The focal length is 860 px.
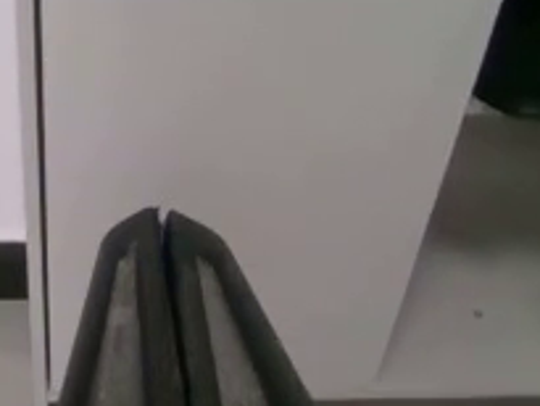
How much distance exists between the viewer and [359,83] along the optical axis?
1.385ft

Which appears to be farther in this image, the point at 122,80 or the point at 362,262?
the point at 362,262

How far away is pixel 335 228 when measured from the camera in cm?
47.0

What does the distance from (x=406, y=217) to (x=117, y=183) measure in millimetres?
154

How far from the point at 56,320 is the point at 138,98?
143 mm

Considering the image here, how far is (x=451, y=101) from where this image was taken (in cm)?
43.6

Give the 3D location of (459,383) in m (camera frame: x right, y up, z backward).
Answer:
(0.114, -0.113, -0.558)

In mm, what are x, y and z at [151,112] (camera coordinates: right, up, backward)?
(-57, 43, -407)

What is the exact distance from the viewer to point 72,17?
0.372 meters

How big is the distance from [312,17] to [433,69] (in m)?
0.065

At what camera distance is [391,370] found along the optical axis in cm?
55.8

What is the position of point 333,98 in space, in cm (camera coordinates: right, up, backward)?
(2.7, 4.8, -42.4)

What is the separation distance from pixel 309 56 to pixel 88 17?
0.337 feet

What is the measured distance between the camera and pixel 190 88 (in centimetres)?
40.6

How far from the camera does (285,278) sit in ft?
1.589

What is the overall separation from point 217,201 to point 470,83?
0.428ft

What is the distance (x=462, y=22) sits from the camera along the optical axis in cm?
41.4

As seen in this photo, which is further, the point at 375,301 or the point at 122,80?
the point at 375,301

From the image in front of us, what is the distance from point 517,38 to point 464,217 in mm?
189

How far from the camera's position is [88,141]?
1.339 ft
